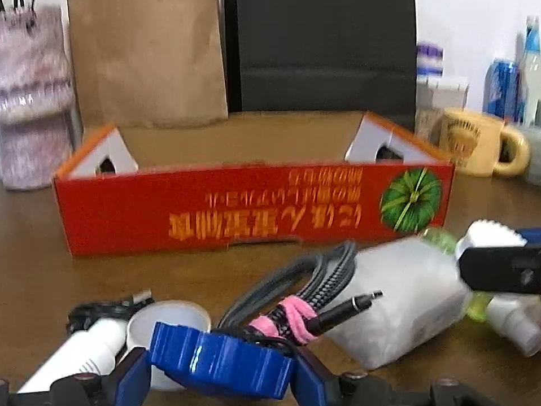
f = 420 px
Which is closer to the camera if you compare the black bag at <319, 9> and the blue ridged lid at <206, 361>?
[A] the blue ridged lid
[B] the black bag
-> A
How much distance separates the camera from the red cardboard box at <316, 178>?
[A] 151 centimetres
[B] 69 centimetres
[C] 14 centimetres
[D] 32 centimetres
-> D
how long is the blue ridged lid at <206, 361>
[A] 2 centimetres
[B] 5 centimetres
-> B
